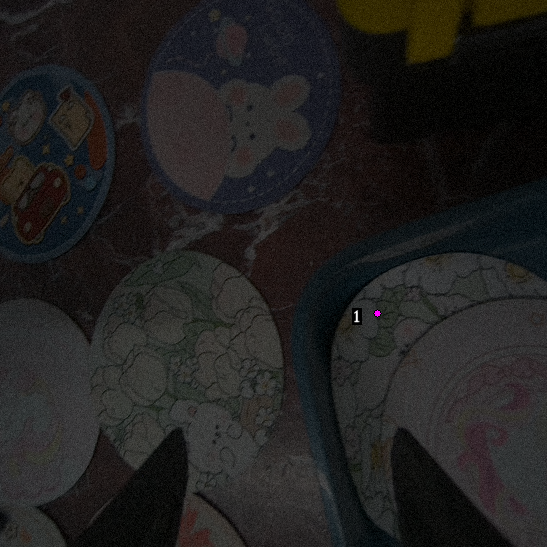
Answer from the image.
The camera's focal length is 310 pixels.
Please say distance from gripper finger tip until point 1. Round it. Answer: 14 centimetres
